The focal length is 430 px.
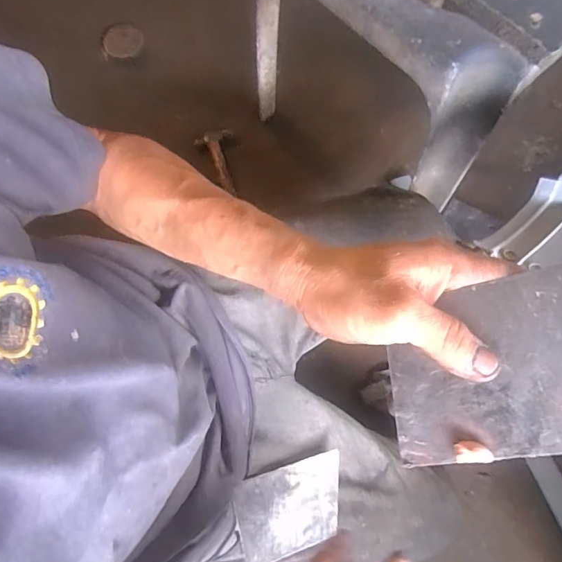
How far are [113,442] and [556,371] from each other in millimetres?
296

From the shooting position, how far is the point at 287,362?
514mm

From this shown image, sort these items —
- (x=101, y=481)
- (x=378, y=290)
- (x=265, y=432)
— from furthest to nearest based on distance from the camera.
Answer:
(x=265, y=432), (x=101, y=481), (x=378, y=290)

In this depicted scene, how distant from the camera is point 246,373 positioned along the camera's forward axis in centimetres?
44.8

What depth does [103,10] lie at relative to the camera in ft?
2.77

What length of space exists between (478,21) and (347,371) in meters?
0.52

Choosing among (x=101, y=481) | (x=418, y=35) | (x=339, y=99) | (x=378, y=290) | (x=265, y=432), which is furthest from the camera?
(x=339, y=99)

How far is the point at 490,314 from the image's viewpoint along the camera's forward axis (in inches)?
8.78

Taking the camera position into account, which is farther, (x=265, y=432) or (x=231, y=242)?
(x=265, y=432)

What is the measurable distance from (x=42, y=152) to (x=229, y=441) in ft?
1.01

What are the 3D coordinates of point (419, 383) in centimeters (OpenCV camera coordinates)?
(7.7, 5.6, 24.2)

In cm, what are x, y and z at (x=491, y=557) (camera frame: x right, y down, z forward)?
(30.4, 39.5, 64.2)

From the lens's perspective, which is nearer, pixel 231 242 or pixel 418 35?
pixel 231 242

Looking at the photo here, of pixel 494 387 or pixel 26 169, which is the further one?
pixel 26 169

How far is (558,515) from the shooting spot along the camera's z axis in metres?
0.64

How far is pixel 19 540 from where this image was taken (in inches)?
10.00

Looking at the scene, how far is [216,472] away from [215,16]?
80.3cm

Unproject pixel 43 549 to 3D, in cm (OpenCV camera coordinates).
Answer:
(-13.7, 15.4, 26.9)

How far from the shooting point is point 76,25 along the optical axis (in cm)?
88.2

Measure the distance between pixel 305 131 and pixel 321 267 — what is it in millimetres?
672

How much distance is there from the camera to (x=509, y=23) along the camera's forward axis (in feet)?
1.22

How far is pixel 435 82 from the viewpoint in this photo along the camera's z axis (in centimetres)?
40.6
